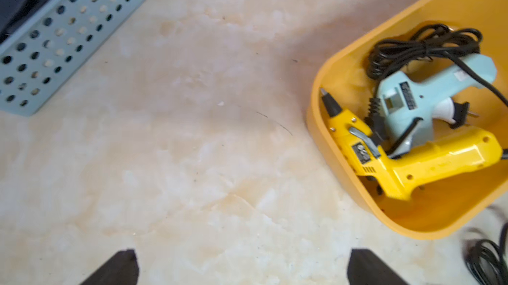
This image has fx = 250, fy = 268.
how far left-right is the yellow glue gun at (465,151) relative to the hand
7.4 inches to the right

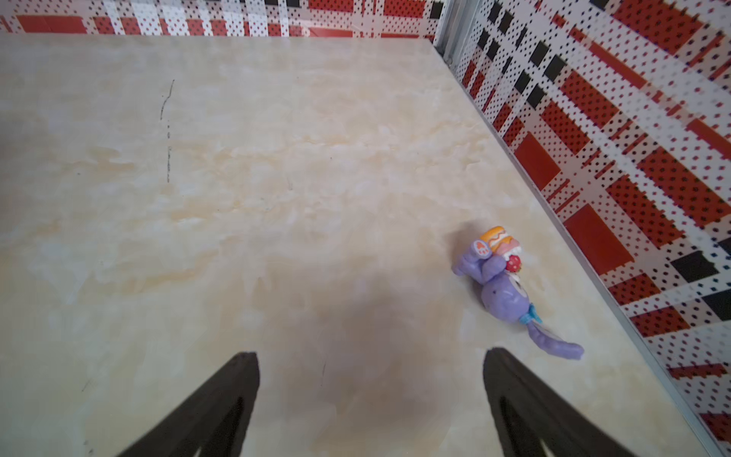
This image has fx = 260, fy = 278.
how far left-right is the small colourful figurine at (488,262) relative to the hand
3.4 inches to the right

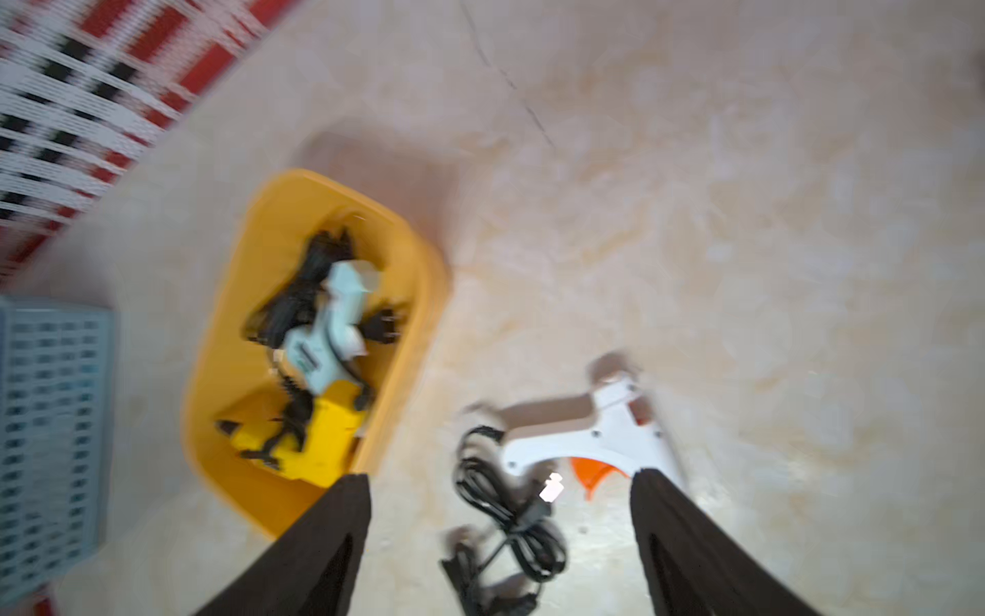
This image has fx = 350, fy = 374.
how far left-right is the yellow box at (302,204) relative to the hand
6.2 inches to the left

